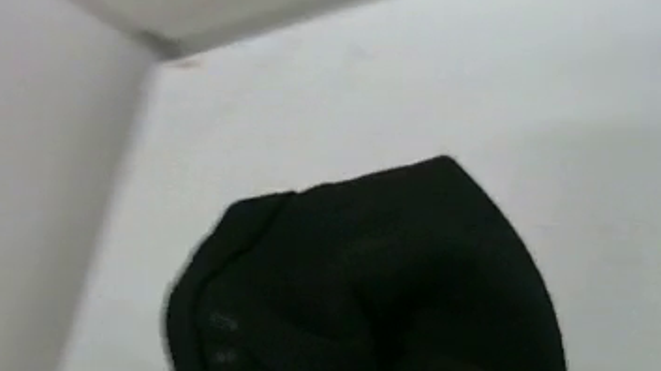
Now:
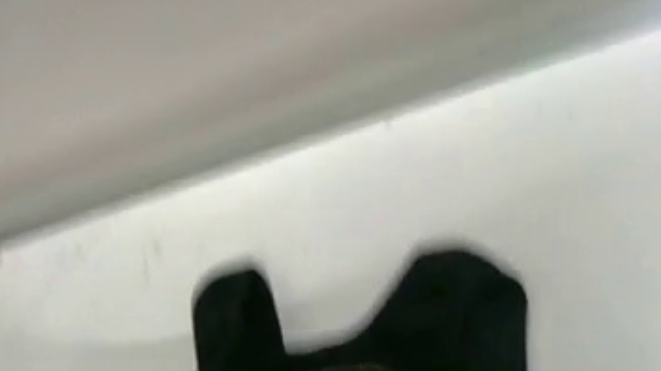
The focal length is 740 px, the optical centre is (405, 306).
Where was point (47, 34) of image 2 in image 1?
out of view
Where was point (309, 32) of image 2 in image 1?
out of view
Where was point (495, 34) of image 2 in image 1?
out of view
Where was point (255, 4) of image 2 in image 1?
out of view
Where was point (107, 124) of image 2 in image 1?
out of view
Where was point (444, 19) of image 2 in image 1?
out of view
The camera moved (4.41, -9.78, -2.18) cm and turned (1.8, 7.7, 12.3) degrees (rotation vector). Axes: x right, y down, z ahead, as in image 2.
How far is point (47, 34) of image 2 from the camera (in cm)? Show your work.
Match in image 1: out of view, so can't triangulate
Depth: about 42.5 cm
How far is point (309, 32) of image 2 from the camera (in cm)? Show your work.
Match in image 1: out of view, so can't triangulate
Depth: about 42.3 cm
